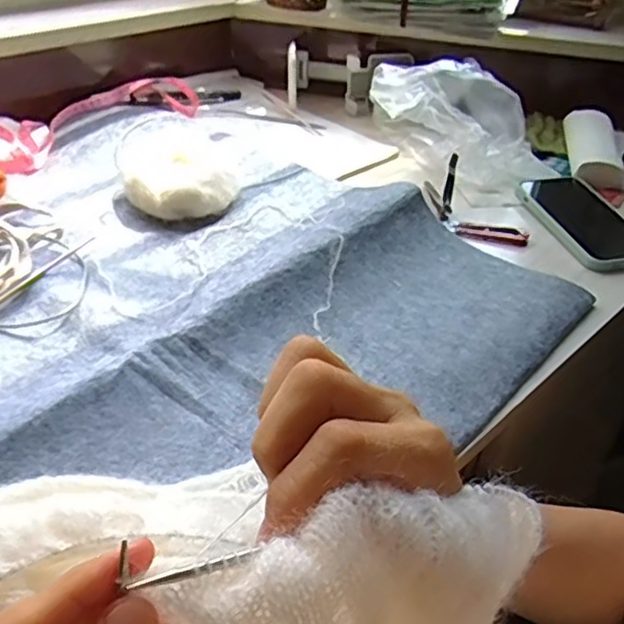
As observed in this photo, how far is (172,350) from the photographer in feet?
1.458

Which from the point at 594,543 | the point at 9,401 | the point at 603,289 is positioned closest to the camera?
the point at 594,543

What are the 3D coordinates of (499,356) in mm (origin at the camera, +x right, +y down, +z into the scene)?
(139, 33, 459)

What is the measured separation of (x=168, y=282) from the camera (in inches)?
21.22

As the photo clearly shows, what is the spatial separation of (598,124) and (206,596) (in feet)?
2.577

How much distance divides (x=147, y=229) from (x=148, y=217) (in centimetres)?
1.5

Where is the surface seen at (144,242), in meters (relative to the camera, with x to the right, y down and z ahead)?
(-0.145, -0.057, 0.590)

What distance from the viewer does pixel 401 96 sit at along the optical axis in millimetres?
710

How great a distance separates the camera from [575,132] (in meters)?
0.771

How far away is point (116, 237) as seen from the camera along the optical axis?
59.4 centimetres

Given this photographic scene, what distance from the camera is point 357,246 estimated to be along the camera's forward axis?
21.53 inches

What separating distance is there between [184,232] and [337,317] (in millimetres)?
188

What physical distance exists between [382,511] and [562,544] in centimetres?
19.5

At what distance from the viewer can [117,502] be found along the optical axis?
299 millimetres

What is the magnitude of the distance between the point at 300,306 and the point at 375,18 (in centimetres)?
49.8

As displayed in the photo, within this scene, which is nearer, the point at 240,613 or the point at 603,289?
the point at 240,613

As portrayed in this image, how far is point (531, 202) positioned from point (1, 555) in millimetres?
583

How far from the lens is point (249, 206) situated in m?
0.640

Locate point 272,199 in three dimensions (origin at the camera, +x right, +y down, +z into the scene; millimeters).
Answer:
(-36, -107, 648)

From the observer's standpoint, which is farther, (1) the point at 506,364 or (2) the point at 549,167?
(2) the point at 549,167

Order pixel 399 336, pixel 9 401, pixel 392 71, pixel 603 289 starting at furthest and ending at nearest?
pixel 392 71
pixel 603 289
pixel 399 336
pixel 9 401

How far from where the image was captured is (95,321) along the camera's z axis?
49.1 centimetres
